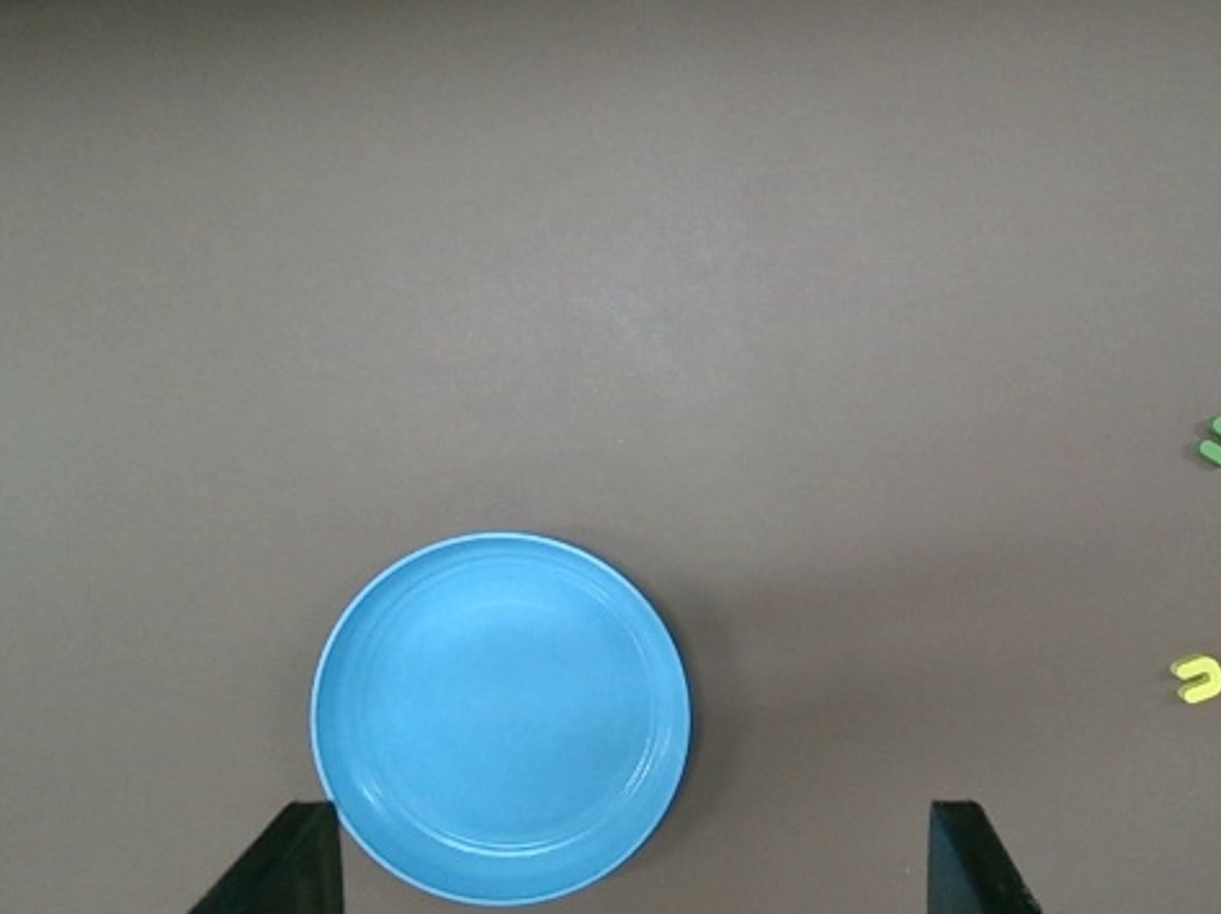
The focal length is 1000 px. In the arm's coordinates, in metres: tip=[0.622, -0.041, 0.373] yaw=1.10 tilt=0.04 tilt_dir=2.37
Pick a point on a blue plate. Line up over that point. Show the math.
Blue plate: pixel (498, 722)
Where the gripper would land: (674, 528)
Error right in the picture ≈ -0.097 m
Error up in the picture ≈ -0.103 m
Picture right, in the arm's axes = (cos(yaw), sin(yaw)) = (cos(1.10), sin(1.10)) = (0.454, 0.891)
Picture up, in the arm's axes = (-sin(yaw), cos(yaw)) = (-0.891, 0.454)
Move = error right × picture right + error up × picture up = -0.097 × (0.454, 0.891) + (-0.103) × (-0.891, 0.454) = (0.048, -0.133) m
Target = tip + move = (0.622, -0.041) + (0.048, -0.133) = (0.670, -0.174) m
Distance to move = √(0.048² + (-0.133)²) = 0.141 m
Lined up before the move (within 0.02 m)? 0.141 ≥ 0.02, so no
